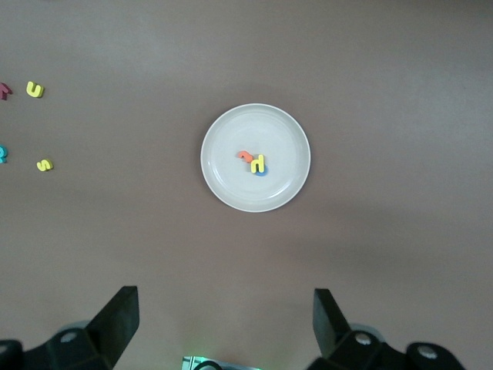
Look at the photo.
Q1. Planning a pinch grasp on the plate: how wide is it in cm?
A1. 19.9 centimetres.

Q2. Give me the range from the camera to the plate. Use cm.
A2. 54.4 centimetres.

